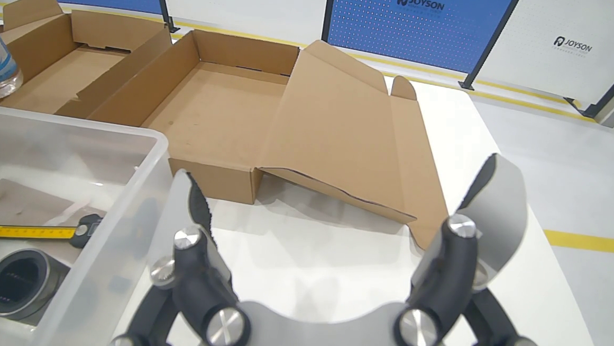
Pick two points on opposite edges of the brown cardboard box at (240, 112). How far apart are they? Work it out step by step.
True span ~ 48.1 cm
Opposite edges: (124, 85), (433, 159)
Apparent span = sqrt((433 - 124)**2 + (159 - 85)**2) = 318 px
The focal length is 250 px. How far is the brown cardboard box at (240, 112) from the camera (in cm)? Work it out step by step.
Distance = focal length * true span / apparent span = 250 * 48.1 / 318 = 37.8 cm
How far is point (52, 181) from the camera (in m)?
0.291
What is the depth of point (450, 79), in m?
2.475
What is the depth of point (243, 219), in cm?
30.3
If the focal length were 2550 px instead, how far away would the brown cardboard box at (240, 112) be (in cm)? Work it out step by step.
Distance = focal length * true span / apparent span = 2550 * 48.1 / 318 = 385.7 cm
